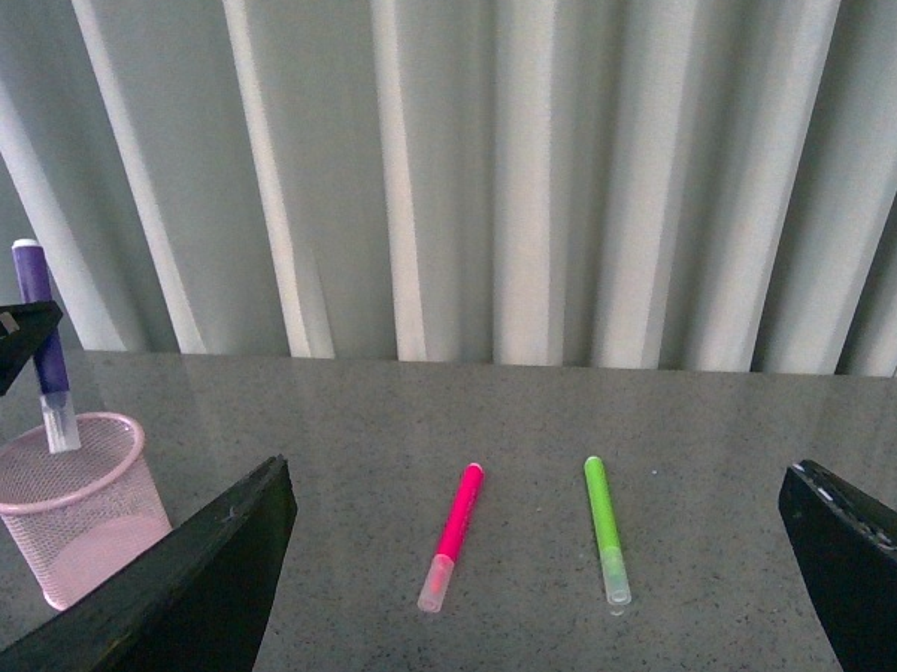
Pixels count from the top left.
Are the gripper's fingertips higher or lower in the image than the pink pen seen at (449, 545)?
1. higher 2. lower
1.
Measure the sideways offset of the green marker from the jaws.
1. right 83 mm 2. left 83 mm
1.
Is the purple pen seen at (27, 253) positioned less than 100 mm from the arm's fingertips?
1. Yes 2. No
2.
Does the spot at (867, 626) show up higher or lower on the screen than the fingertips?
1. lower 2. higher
1.
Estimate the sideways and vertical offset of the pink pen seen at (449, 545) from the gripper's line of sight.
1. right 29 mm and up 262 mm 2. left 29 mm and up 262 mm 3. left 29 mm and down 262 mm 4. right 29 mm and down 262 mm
3.
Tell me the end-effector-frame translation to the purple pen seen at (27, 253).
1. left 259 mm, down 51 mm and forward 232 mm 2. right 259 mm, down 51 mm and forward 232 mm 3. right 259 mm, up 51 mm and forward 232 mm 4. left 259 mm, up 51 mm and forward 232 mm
1.
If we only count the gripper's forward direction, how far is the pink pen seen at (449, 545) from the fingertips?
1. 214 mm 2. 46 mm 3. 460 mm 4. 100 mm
1.
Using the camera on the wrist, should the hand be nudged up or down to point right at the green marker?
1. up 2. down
2.
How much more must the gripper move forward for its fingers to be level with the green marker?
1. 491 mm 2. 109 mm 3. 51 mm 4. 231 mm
4.
